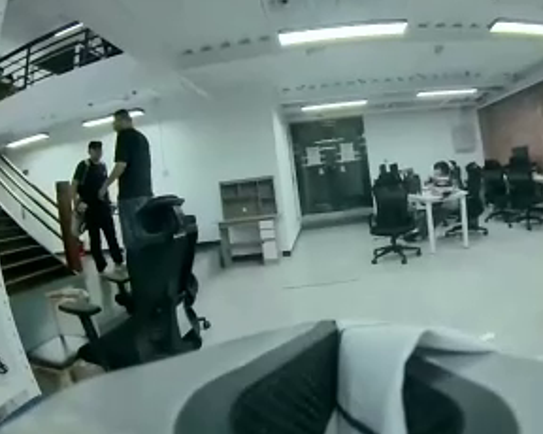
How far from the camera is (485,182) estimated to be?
4.249 m

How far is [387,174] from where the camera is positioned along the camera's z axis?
145.13 inches

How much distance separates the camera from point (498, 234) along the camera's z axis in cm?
330.0

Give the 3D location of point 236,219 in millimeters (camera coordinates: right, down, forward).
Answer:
(-531, 48, 4391)

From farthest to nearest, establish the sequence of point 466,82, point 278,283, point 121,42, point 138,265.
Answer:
point 466,82 > point 278,283 > point 121,42 > point 138,265

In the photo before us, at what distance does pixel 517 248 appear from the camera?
8.789 ft

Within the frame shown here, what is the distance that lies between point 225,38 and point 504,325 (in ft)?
12.172

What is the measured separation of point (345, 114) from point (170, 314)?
4.588 meters

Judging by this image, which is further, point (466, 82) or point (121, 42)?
point (466, 82)

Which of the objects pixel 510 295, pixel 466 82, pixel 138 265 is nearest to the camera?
pixel 138 265

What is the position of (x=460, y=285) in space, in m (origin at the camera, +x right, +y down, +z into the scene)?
(1.718, 0.692, 2.261)

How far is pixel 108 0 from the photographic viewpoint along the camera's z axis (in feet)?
6.166

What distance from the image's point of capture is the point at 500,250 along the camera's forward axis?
9.097 ft

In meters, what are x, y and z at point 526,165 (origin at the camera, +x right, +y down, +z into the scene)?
(4.122, -0.758, 3.425)

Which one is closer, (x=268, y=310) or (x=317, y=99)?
(x=268, y=310)

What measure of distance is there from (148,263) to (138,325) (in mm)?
295

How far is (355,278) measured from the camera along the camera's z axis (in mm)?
3065

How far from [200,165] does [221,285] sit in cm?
197.0

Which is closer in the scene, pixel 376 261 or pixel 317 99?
pixel 376 261

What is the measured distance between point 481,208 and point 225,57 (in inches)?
164.41

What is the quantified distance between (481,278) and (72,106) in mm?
6257

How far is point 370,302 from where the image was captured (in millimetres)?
2422

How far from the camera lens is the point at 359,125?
4.756 metres
